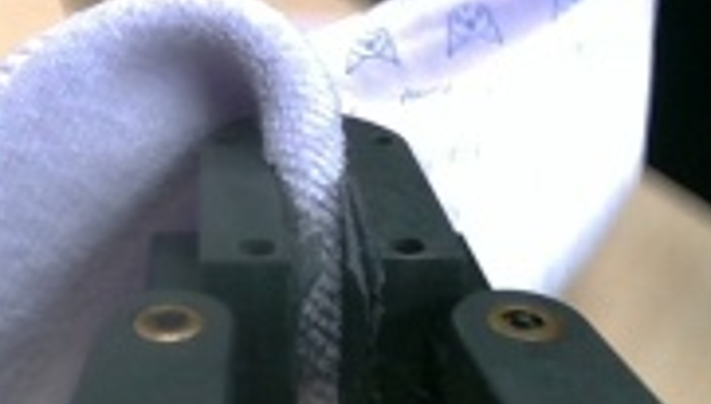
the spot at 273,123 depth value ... 10.1 cm
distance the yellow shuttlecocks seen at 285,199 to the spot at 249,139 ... not in view
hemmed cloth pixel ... 53,194
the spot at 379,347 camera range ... 8.0 cm
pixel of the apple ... no apple visible
